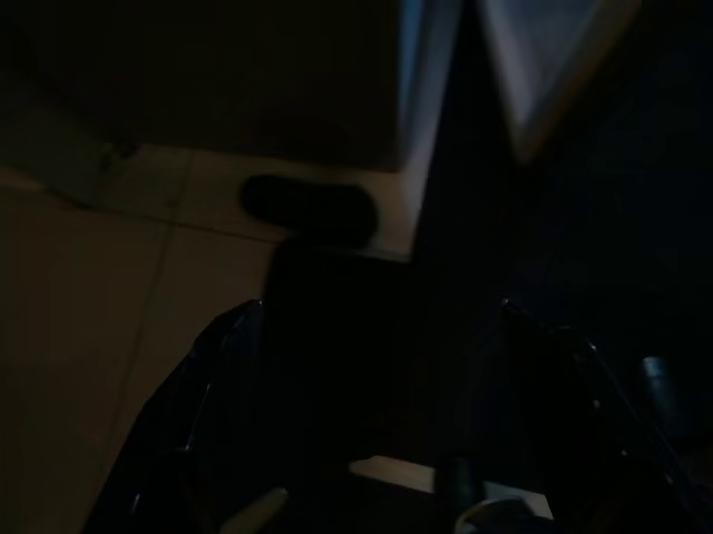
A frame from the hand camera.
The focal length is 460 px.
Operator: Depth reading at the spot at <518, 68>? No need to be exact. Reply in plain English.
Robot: The z-distance from the camera to the spot at <518, 68> is 63 centimeters.
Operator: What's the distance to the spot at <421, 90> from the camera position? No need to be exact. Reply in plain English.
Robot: The picture puts the spot at <421, 90> at a depth of 72 centimeters.
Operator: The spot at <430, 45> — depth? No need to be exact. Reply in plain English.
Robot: The spot at <430, 45> appears at a camera distance of 73 centimeters.
